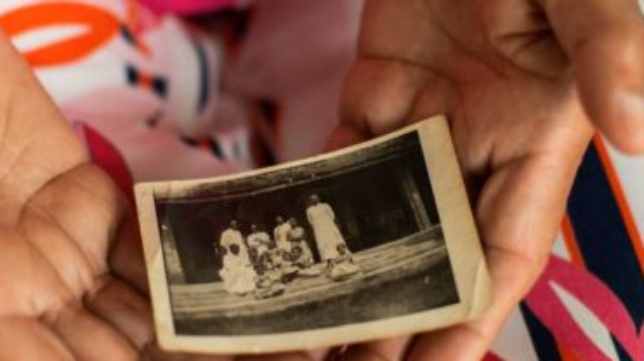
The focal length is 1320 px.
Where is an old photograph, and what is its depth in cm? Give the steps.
Location: (308, 252)
Endpoints: (151, 276), (467, 228)
Apparent size = sqrt((467 - 151)^2 + (276 - 228)^2) = 320 px
Real size: about 10.3 cm
Distance = focal length * real size / apparent size = 1320 * 10.3 / 320 = 42.5 cm
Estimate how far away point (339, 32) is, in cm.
56.7
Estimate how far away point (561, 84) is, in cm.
41.4
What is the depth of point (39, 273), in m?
0.40
